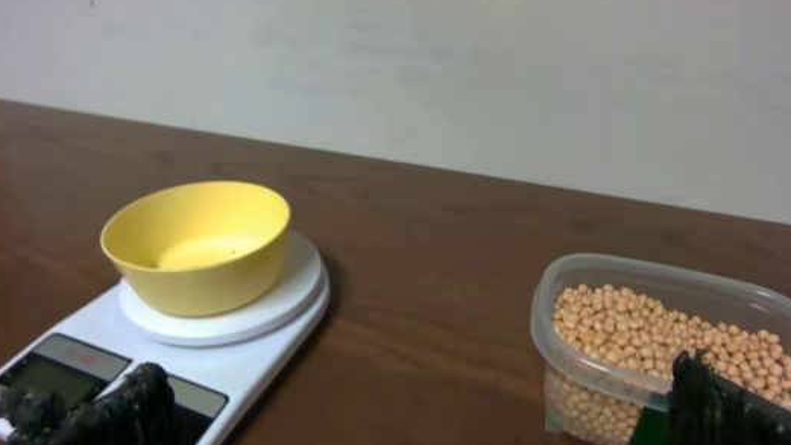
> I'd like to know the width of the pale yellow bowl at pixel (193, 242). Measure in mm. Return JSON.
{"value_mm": 110}
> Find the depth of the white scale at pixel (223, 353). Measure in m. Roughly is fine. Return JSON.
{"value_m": 0.31}
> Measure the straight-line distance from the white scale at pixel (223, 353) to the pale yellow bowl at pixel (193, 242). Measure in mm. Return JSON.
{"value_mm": 104}
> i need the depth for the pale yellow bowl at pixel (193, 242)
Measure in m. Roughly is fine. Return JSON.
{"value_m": 0.37}
